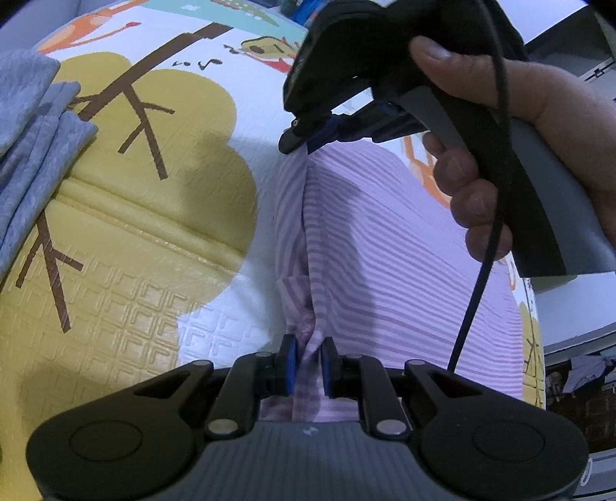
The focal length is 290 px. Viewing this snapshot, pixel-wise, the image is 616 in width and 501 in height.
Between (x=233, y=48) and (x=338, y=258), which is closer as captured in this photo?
(x=338, y=258)

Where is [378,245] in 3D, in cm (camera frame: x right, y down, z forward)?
(6.2, -2.5, 25.1)

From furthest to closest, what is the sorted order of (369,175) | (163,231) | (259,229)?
(369,175)
(259,229)
(163,231)

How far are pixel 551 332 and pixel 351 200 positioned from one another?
1871 mm

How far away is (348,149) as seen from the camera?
0.910ft

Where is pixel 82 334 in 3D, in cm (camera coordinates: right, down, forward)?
(-12.3, 3.3, 11.9)

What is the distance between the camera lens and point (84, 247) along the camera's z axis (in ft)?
0.439

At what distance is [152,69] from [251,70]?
0.405 feet

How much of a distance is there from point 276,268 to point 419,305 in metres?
0.142

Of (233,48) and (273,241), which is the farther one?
(233,48)

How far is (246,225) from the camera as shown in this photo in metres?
0.203

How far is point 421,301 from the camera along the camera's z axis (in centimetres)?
25.5

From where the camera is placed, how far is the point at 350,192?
0.256 m

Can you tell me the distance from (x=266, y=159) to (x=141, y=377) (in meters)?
0.196

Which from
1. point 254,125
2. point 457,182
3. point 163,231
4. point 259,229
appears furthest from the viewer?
point 254,125

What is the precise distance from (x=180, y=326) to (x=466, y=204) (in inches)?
6.26

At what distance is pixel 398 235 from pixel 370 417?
233 millimetres

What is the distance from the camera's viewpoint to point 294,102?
0.146m

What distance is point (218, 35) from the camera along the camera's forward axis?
11.98 inches

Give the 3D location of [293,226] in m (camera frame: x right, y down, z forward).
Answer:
(-0.010, -0.030, 0.188)

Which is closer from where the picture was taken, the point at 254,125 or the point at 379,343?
the point at 379,343

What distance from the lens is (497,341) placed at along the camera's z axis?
333mm

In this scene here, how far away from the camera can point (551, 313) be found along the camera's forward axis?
1307 mm
